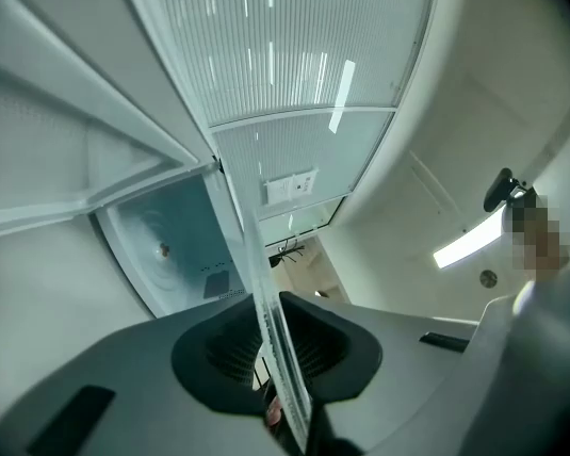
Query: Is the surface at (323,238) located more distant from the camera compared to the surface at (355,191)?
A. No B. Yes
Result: B
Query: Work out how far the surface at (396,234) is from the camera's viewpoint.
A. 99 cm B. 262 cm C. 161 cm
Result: B
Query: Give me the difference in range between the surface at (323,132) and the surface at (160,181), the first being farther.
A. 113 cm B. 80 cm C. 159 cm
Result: B
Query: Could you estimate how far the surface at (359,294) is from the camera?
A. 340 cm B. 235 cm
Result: B
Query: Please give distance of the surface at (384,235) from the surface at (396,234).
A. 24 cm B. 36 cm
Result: A
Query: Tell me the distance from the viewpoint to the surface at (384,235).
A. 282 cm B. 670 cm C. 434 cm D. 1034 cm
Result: A
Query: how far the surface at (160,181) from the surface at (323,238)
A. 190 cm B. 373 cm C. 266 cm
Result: C
